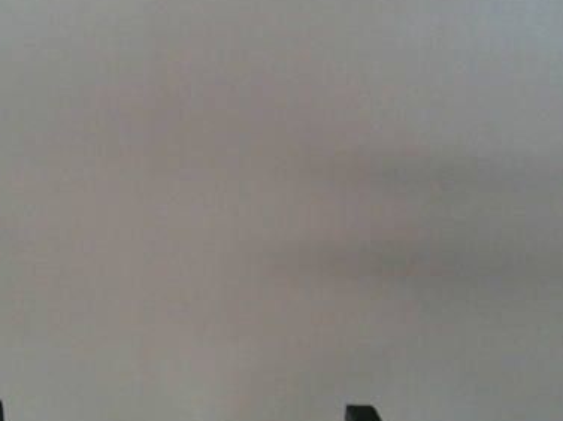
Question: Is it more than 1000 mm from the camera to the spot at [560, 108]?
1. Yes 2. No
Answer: 2. No

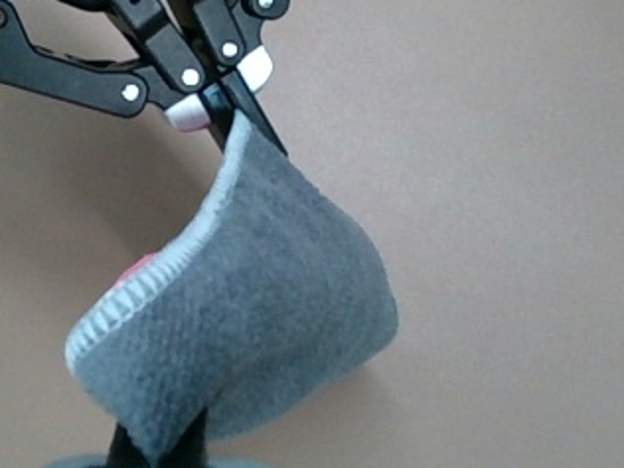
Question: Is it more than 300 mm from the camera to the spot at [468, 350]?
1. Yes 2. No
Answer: 1. Yes

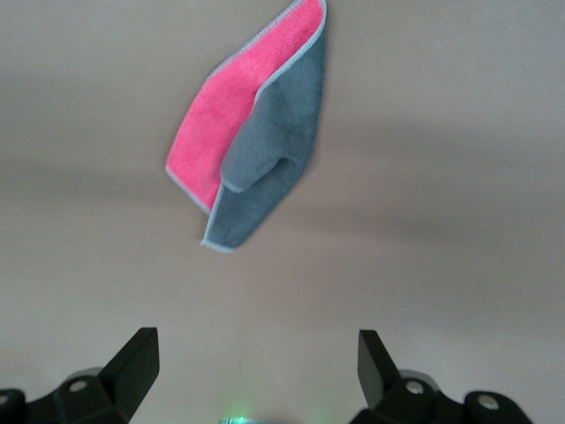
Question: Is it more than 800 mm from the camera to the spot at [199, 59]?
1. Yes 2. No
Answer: 2. No

